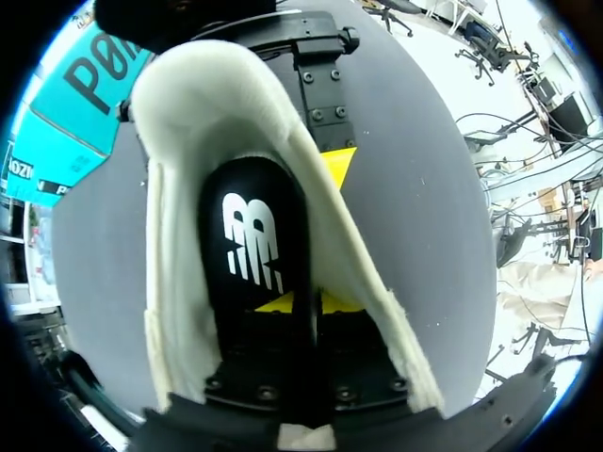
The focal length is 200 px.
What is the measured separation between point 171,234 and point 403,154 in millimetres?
180

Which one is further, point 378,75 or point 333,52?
point 378,75

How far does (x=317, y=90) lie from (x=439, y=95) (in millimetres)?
215

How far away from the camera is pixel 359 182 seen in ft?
0.492

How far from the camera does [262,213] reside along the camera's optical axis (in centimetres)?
10.2

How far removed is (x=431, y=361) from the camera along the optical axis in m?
0.134

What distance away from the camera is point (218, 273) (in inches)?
3.88

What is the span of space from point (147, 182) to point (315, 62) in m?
0.173

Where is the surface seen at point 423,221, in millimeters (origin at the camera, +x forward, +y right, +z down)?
(149, 102, 0)

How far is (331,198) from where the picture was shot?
6.5cm

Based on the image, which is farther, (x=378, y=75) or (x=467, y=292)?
(x=378, y=75)

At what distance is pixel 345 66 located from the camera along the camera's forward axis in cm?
16.7

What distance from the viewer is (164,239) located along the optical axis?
60mm

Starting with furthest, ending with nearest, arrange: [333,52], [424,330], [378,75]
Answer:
[378,75] → [424,330] → [333,52]

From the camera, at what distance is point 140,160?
14.3 centimetres

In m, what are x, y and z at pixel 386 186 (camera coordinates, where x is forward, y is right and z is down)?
(0.151, 0.066, -0.029)

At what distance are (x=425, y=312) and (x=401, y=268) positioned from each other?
0.052m

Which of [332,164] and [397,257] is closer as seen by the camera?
[332,164]

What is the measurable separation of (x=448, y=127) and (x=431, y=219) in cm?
12.2

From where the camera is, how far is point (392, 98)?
164 mm

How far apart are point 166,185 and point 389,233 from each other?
14.8cm

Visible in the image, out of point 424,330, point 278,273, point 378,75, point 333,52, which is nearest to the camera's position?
point 333,52

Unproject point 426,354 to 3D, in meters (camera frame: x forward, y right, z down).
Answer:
(0.135, 0.119, 0.130)
